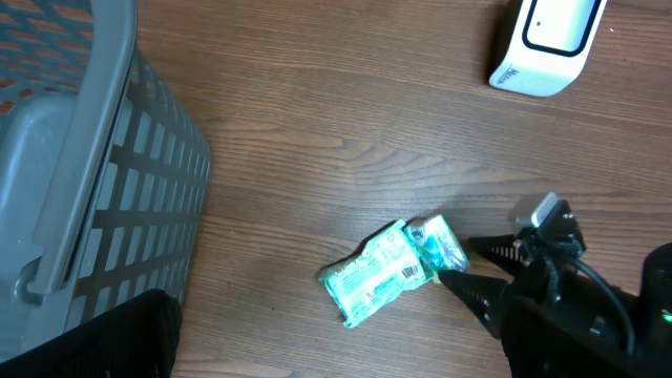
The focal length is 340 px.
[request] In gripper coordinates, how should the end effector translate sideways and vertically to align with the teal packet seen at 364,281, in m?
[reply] 0.030 metres to the right and 0.189 metres down
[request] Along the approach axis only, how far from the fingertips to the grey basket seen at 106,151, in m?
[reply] 0.071 metres
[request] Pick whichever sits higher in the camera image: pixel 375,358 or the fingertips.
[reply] the fingertips
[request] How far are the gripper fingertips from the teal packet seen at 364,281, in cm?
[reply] 29.8 centimetres
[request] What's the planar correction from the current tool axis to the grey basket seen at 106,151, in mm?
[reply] 102 millimetres to the left and 22 millimetres up
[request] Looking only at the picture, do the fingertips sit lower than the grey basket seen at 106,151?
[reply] yes
